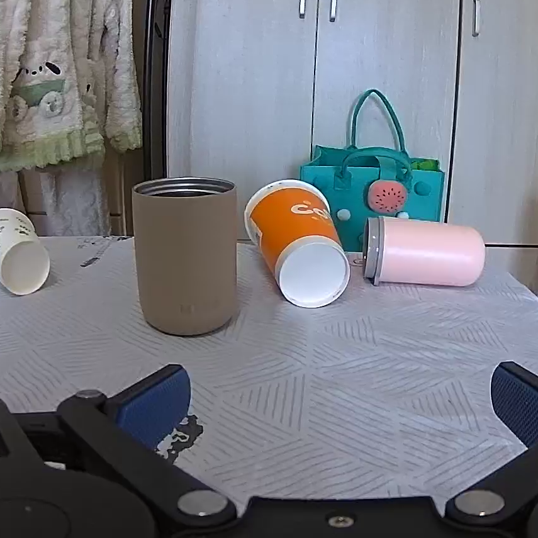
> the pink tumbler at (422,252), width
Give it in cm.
I'd put it at 6.1 cm.
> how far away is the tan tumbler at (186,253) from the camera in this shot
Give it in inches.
The camera is 11.8 in from the tan tumbler at (186,253).
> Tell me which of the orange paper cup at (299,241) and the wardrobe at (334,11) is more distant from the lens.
The more distant is the wardrobe.
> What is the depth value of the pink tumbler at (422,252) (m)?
The camera is 0.428 m from the pink tumbler at (422,252).
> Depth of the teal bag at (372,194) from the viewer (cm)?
About 92.7 cm from the camera.
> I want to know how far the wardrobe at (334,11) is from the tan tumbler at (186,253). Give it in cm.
About 92.0 cm, straight-line.
